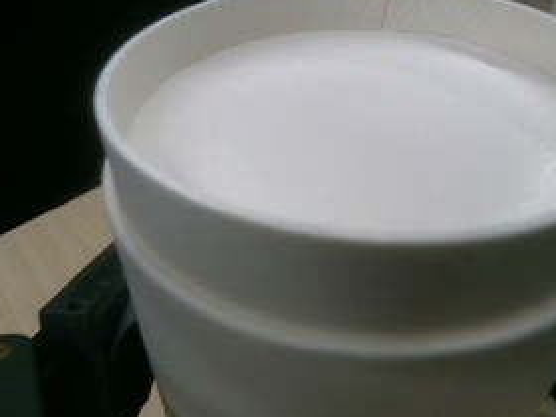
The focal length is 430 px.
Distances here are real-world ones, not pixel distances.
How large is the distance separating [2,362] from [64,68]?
636 mm

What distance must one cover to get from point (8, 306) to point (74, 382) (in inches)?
14.91

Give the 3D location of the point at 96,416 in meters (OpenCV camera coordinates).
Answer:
(-0.029, 0.033, 0.068)

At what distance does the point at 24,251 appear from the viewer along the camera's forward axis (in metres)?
0.44

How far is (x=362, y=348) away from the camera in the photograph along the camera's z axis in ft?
0.15

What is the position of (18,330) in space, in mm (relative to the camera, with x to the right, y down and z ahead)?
(-212, 100, 357)

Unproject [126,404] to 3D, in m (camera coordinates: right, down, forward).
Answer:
(-0.025, 0.032, 0.071)

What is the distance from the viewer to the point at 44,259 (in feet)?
1.40

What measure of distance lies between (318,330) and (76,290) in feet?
0.15

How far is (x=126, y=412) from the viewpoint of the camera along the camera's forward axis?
2.81 inches

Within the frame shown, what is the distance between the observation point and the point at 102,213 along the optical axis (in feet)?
1.56

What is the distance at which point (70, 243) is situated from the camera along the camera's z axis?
0.44m

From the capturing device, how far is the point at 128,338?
0.07 meters

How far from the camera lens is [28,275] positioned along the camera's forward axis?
413 millimetres

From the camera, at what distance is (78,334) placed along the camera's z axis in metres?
0.07
